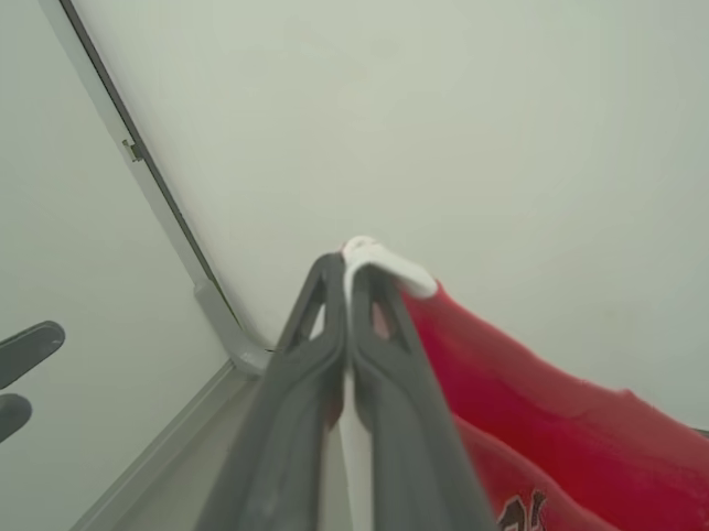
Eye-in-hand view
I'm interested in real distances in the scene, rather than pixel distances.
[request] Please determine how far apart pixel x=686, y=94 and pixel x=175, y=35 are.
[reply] 62 cm
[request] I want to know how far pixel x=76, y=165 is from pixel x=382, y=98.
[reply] 45 cm
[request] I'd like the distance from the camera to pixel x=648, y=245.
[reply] 51 cm
